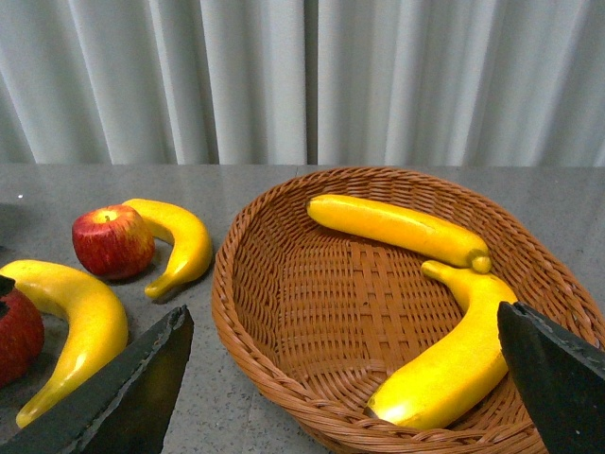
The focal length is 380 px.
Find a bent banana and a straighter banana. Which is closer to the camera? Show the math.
Bent banana: pixel (455, 359), depth ≈ 21.9 cm
Straighter banana: pixel (397, 228), depth ≈ 37.1 cm
Comparison: 21.9 < 37.1
Closer: bent banana
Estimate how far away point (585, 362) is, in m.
0.07
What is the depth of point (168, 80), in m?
0.60
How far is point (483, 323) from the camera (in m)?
0.24
